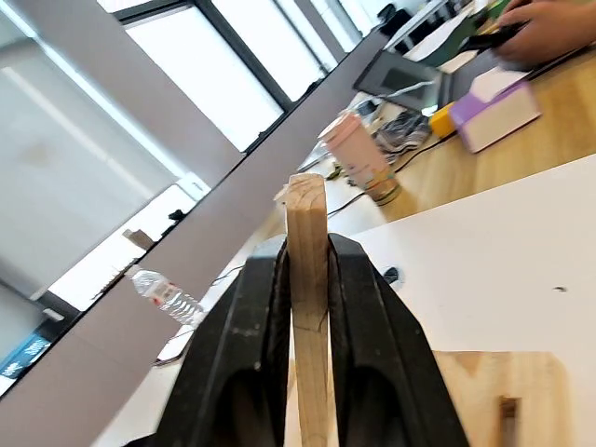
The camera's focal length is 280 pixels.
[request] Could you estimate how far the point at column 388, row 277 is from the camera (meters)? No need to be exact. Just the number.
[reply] 0.39
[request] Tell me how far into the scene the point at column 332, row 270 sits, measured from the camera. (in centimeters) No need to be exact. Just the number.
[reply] 8
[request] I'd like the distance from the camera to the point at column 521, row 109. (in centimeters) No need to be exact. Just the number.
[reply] 42
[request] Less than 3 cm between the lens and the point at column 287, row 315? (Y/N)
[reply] N.
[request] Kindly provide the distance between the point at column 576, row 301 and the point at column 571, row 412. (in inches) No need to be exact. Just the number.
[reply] 3
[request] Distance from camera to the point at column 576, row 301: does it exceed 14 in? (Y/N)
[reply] N.
